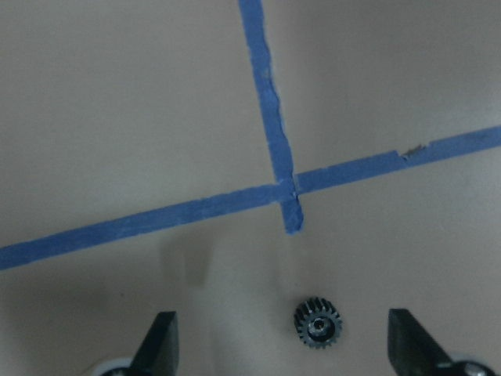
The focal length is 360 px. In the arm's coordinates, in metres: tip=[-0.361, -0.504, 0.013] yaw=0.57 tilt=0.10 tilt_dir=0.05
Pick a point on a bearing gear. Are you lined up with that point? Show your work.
Bearing gear: at (319, 322)
Going straight down, the gripper lands at: (274, 300)
Gap right in the picture ≈ 0.021 m
Gap up in the picture ≈ -0.010 m
Picture right, in the arm's axes = (cos(yaw), sin(yaw)) = (cos(0.57), sin(0.57)) = (0.842, 0.540)
Picture up, in the arm's axes = (-sin(yaw), cos(yaw)) = (-0.540, 0.842)
Move = gap right × picture right + gap up × picture up = 0.021 × (0.842, 0.540) + (-0.010) × (-0.540, 0.842) = (0.023, 0.003) m
Goal = tip + move = (-0.361, -0.504) + (0.023, 0.003) = (-0.338, -0.501) m
Length of the move = √(0.023² + 0.003²) = 0.023 m
Lined up (within 0.02 m)? 0.023 ≥ 0.02, so no
